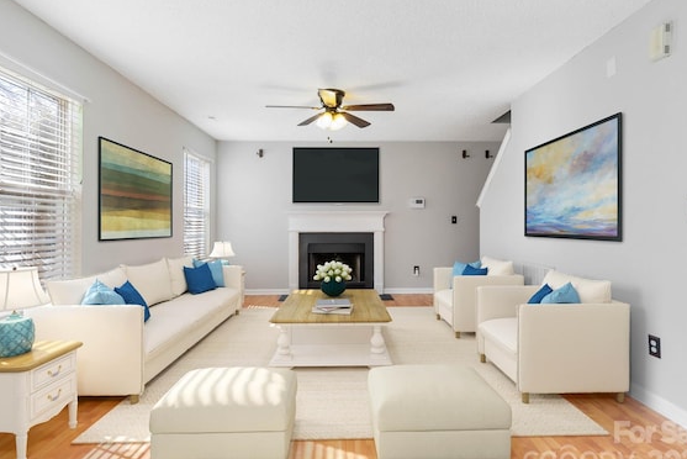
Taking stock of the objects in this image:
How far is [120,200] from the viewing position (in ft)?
13.4

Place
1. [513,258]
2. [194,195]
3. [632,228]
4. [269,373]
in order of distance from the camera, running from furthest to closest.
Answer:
[194,195]
[513,258]
[632,228]
[269,373]

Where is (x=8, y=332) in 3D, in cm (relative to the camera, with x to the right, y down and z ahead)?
(-178, 55, 217)

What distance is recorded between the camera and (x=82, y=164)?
11.5ft

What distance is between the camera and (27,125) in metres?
2.99

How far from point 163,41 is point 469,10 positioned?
242 cm

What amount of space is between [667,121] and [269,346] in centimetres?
371

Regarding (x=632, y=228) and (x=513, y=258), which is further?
(x=513, y=258)

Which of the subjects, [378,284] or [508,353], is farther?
[378,284]

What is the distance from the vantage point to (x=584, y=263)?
3501 millimetres

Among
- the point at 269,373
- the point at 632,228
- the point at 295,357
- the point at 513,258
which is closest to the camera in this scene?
the point at 269,373

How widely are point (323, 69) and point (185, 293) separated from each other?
3.01 metres

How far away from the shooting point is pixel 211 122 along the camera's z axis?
599 centimetres

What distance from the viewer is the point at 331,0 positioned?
9.03ft

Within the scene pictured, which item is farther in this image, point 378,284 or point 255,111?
point 378,284

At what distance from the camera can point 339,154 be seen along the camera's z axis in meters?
7.19

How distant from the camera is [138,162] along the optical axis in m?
4.43

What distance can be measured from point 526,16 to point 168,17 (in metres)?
2.61

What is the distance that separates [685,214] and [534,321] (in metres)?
1.11

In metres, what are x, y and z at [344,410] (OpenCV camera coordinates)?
(0.01, 1.20, 2.68)

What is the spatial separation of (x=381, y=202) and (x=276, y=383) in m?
5.35

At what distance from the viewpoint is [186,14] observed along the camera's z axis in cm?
292

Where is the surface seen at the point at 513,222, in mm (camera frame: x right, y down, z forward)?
(2078, -82, 4933)
